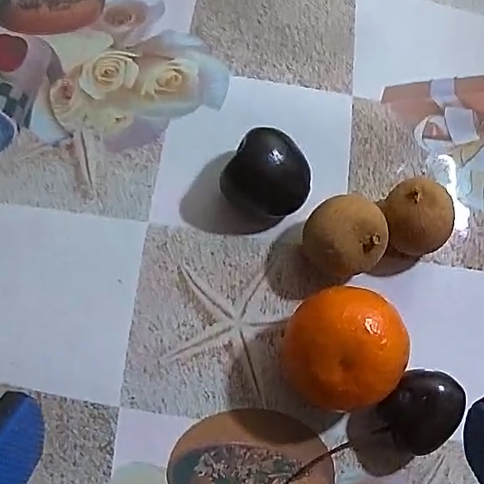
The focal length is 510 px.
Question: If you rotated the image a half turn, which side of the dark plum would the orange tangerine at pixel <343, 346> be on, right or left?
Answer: left

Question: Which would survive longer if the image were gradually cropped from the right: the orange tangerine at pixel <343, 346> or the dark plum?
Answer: the dark plum

